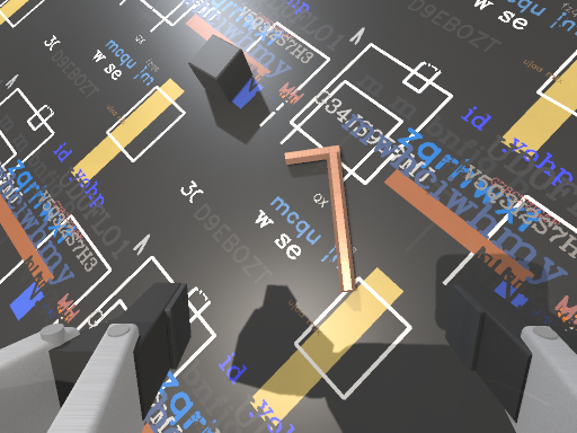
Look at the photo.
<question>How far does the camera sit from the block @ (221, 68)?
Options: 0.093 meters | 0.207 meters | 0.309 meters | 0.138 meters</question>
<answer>0.207 meters</answer>
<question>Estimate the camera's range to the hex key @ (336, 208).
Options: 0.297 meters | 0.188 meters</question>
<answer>0.188 meters</answer>
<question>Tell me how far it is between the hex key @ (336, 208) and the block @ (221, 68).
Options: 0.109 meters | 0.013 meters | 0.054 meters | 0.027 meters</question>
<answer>0.109 meters</answer>
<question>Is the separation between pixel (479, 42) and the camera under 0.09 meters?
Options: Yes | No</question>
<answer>No</answer>
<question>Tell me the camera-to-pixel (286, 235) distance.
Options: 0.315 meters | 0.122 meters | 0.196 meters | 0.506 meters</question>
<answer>0.196 meters</answer>
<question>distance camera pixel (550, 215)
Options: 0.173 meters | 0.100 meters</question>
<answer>0.173 meters</answer>
